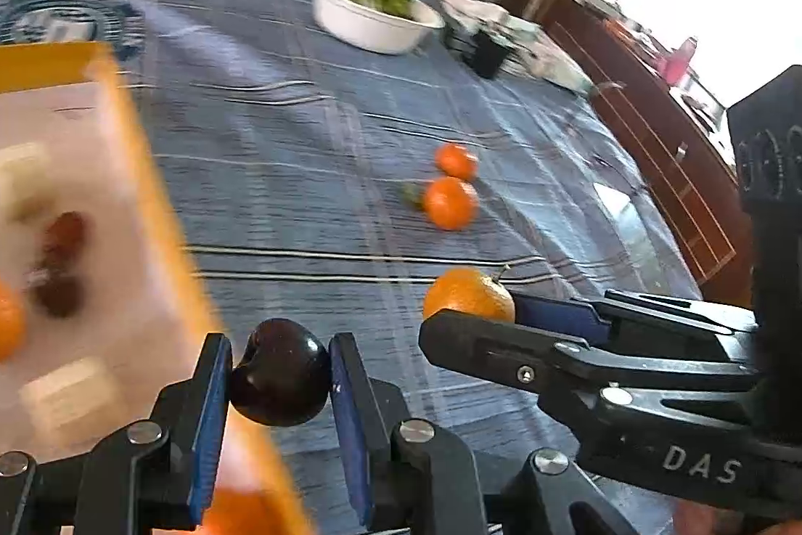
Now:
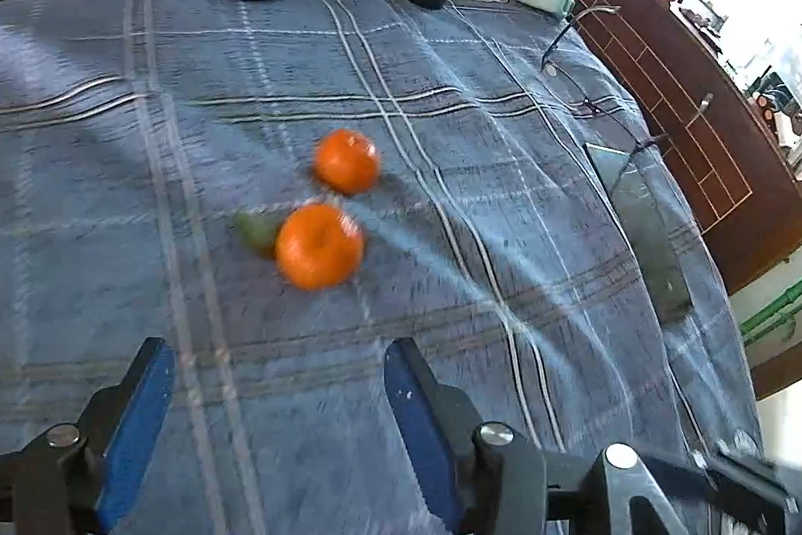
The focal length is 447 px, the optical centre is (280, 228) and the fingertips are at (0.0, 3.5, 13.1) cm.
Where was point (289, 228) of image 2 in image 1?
[437, 187]
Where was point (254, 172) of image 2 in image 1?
[405, 157]
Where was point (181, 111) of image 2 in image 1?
[356, 112]
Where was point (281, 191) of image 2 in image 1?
[422, 172]
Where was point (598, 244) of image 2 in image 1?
[606, 248]
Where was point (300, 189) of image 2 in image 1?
[432, 173]
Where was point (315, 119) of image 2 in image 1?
[429, 137]
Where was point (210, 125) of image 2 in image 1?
[374, 125]
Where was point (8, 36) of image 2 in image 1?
[209, 34]
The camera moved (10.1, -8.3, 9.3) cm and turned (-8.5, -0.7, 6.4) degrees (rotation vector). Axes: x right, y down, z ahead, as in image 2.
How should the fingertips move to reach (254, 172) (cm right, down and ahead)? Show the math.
In image 1: (405, 157)
Lens distortion: small
Corrected for the turn = (405, 157) rotated by (8.5, 0.7, -6.4) degrees = (403, 72)
Parallax in x = 403 - 254 = 149 px
Pixels from centre = 403 - 280 = 123 px
Depth = (focal length * move right - pixels from centre * move ahead) / parallax = (447 * 10.1 - 123 * 9.3) / 149 = (4514.7 - 1143.9) / 149 = 3370.8 / 149 = 22.6 cm
Right of the camera = (x - centre x) * depth / focal length = (254 - 280) * 22.6 / 447 = -1.3 cm
Down from the camera = (y - centre y) * depth / focal length = (172 - 228) * 22.6 / 447 = -2.8 cm
Offset = (right, down, depth) - fingertips = (-1.3, -2.8, 22.6) - (0.0, 3.5, 13.1) = (-1.3, -6.3, 9.5) cm
Between the fingers? no
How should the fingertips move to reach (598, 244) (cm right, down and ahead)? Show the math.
In image 1: (606, 248)
Lens distortion: too large to triangulate
Depth by eye: about 25.8 cm
Right of the camera: about 22.5 cm
Down from the camera: about 1.2 cm
Offset = (right, down, depth) - fingertips = (22.5, 1.2, 25.8) - (0.0, 3.5, 13.1) = (22.5, -2.3, 12.7) cm
Between the fingers? no
